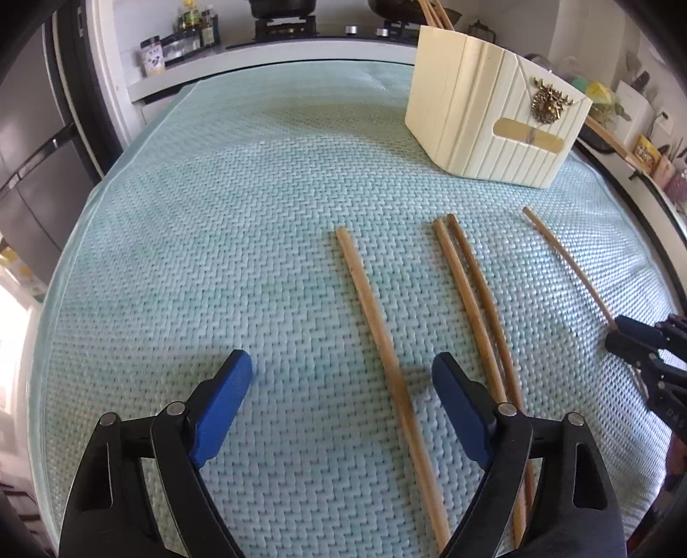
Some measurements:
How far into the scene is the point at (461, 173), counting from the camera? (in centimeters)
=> The camera is 20.1 cm from the point at (461, 173).
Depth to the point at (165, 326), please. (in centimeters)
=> It's about 12.4 cm away.
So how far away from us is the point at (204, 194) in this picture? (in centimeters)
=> Depth: 18.3 cm.
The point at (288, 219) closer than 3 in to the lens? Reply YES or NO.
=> NO.
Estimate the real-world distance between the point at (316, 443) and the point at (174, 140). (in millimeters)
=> Roughly 342 mm in a straight line.
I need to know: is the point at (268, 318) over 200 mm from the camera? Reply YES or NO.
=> NO.
